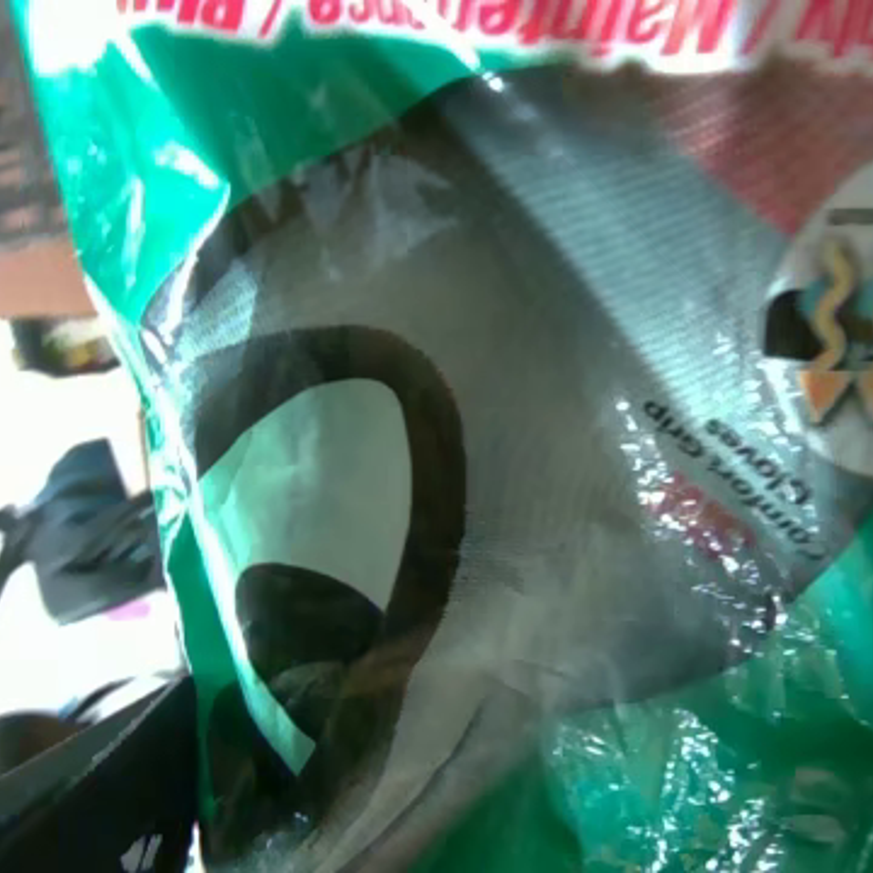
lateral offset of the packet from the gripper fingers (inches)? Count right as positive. +0.4
